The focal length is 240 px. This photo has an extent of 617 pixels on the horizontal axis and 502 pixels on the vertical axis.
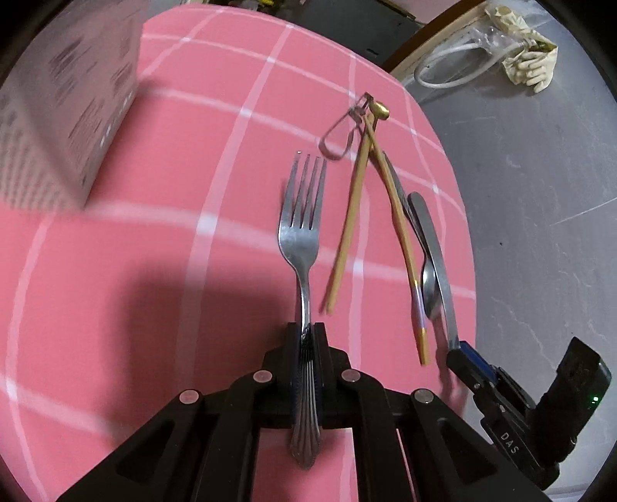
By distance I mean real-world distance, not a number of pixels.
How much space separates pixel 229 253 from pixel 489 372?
21.0 cm

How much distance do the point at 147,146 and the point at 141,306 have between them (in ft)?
0.315

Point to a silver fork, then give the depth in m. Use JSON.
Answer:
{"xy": [301, 239], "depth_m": 0.138}

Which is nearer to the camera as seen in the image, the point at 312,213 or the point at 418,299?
the point at 312,213

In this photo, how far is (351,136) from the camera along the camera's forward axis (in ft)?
0.652

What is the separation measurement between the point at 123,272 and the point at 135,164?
6.5 centimetres

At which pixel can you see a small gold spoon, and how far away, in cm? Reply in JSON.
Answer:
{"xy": [381, 110], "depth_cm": 23.0}

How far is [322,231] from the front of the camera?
14.9 centimetres

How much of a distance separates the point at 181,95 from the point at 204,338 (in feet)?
0.562

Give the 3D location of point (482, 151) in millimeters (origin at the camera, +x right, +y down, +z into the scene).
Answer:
(518, -342, 486)

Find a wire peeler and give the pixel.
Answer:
(339, 131)

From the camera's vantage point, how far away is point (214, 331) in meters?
0.102

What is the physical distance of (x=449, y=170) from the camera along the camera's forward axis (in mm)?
280

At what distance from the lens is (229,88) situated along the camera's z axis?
0.147m

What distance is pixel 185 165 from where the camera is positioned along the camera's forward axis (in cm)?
11.7

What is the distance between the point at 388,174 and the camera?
0.623 ft

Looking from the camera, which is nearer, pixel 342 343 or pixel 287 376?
pixel 287 376

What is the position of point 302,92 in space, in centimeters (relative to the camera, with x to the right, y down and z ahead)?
(-0.2, -17.1, 18.5)

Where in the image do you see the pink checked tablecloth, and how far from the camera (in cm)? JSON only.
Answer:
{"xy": [154, 251], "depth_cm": 9.6}

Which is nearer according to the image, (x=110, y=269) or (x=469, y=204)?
(x=110, y=269)

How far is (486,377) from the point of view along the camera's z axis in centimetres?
13.2
